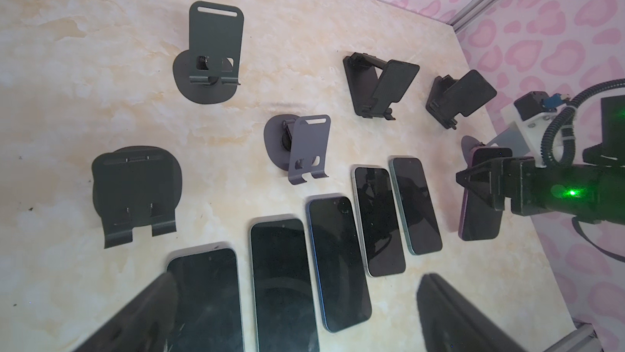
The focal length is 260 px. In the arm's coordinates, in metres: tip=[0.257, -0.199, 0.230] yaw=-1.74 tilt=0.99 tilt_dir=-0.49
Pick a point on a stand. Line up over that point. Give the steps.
Stand: at (372, 104)
Spot straight below the gripper: (205, 280)
Error right in the picture ≈ 0.237 m
Error up in the picture ≈ 0.248 m
Picture right, in the arm's axes = (cos(yaw), sin(yaw)) = (cos(-1.74), sin(-1.74)) = (-0.168, -0.986)
Picture up, in the arm's axes = (-sin(yaw), cos(yaw)) = (0.986, -0.168)
Move = error right * picture right + error up * picture up = 0.237 * (-0.168, -0.986) + 0.248 * (0.986, -0.168) = (0.205, -0.275) m
Goal = tip + move = (0.257, -0.199) + (0.205, -0.275) = (0.462, -0.474) m
Distance to move = sqrt(0.205^2 + (-0.275)^2) = 0.343 m
Lined up before the move (within 0.02 m)? 0.343 >= 0.02, so no
